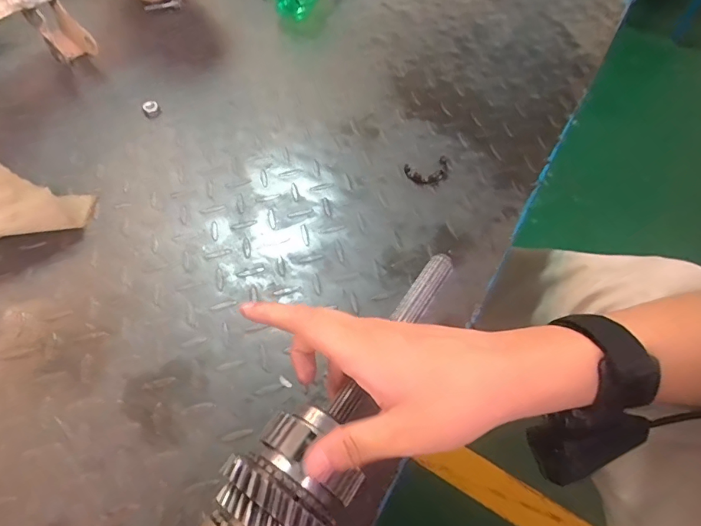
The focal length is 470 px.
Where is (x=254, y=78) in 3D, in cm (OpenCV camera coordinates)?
(-12.1, -23.3, 59.0)

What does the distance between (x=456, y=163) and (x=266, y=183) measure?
7.97 inches

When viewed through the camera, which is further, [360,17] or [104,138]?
[360,17]

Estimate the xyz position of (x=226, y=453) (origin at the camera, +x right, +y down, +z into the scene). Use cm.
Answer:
(-8.9, 13.6, 33.3)

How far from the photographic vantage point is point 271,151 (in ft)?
1.67

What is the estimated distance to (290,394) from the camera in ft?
1.18

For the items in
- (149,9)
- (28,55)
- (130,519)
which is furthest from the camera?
(149,9)

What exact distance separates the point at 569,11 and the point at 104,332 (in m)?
0.73

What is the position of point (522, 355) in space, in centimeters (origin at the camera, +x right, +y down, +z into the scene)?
(9.5, 5.1, 25.8)

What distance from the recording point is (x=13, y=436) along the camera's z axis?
342 millimetres

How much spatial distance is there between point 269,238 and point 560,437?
0.29 meters

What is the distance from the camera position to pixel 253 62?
23.88 inches

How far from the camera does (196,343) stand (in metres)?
0.38

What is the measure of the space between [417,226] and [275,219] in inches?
5.49

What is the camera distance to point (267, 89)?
0.58 meters

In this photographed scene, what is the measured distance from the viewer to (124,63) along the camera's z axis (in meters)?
0.60

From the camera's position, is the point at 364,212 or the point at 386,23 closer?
the point at 364,212

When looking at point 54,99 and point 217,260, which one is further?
point 54,99

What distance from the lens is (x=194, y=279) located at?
41.9cm

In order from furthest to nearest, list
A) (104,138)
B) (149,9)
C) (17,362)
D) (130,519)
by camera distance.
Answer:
(149,9), (104,138), (17,362), (130,519)

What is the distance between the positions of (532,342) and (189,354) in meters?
0.26

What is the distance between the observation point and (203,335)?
1.269ft

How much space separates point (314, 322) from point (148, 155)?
1.137ft
